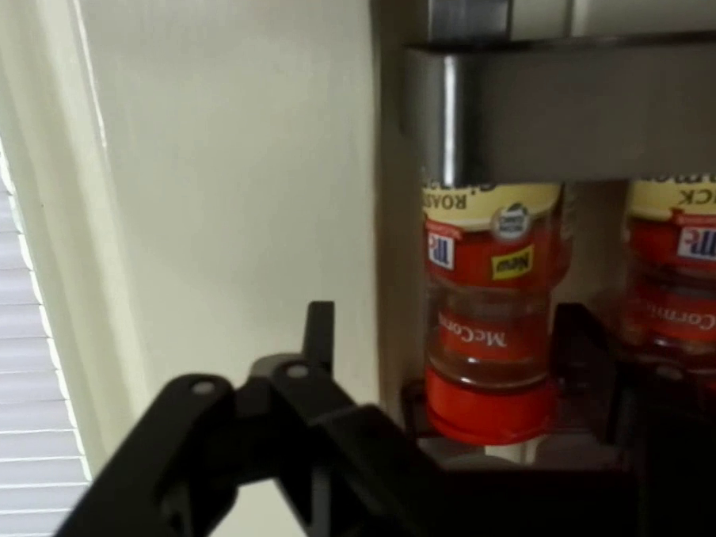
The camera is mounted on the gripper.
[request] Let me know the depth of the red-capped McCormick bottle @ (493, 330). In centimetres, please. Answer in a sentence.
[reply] The range from the camera to the red-capped McCormick bottle @ (493, 330) is 17.1 centimetres.
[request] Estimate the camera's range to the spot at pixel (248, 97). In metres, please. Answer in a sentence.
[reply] From the lens, the spot at pixel (248, 97) is about 0.168 metres away.
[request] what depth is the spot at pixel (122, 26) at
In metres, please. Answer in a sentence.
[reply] The spot at pixel (122, 26) sits 0.160 metres from the camera.
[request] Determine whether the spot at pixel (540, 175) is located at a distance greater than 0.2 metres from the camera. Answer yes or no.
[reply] no
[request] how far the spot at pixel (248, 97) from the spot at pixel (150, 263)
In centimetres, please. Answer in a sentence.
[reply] The Euclidean distance from the spot at pixel (248, 97) to the spot at pixel (150, 263) measures 6.5 centimetres.
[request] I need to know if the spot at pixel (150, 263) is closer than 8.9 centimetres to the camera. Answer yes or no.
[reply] no
